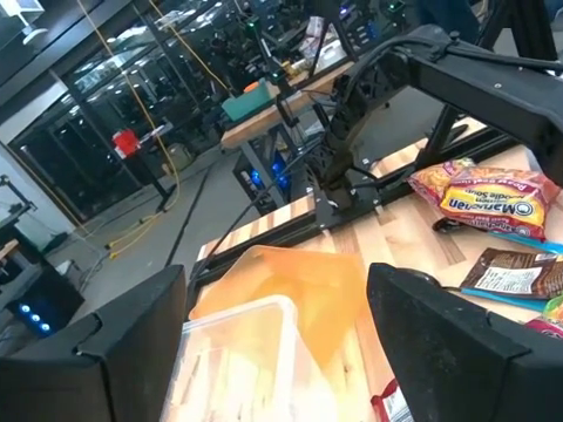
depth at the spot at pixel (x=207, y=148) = 4.64 m
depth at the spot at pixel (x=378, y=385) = 0.44 m
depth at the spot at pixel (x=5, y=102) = 4.25 m
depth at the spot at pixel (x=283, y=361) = 0.34 m
